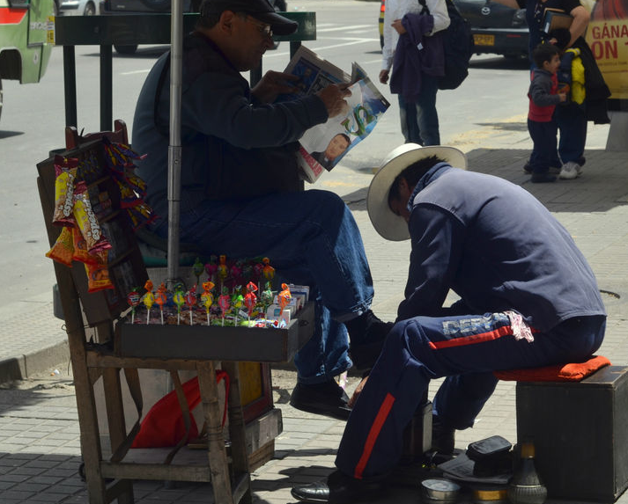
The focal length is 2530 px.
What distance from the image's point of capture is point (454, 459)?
8773 millimetres

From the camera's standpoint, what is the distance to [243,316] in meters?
7.63

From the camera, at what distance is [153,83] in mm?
8871

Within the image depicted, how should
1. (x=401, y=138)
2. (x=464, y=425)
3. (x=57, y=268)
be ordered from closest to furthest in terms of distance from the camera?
(x=57, y=268)
(x=464, y=425)
(x=401, y=138)

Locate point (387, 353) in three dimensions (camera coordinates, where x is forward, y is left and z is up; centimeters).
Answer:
(832, -24, -33)

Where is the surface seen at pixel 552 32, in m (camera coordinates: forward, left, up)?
(20.76, -1.96, 1.81)

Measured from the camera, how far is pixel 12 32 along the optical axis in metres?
28.3

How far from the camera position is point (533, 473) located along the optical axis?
824 cm

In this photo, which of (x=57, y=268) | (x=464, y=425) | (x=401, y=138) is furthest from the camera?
(x=401, y=138)

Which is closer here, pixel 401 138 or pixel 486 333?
pixel 486 333

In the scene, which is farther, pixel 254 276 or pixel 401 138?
pixel 401 138

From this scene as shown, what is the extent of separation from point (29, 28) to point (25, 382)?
17.3m

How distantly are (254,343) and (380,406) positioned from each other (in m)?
0.93

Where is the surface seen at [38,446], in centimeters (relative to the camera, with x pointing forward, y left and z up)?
(985, 107, -76)

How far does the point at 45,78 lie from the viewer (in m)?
40.4

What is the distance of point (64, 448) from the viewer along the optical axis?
9816 millimetres

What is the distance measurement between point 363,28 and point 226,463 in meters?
55.4

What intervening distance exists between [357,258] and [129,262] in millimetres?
913

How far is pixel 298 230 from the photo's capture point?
8663 mm

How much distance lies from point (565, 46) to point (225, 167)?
40.0ft

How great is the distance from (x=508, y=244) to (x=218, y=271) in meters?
0.97

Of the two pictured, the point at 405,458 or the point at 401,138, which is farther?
the point at 401,138

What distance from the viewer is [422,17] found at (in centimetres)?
2107
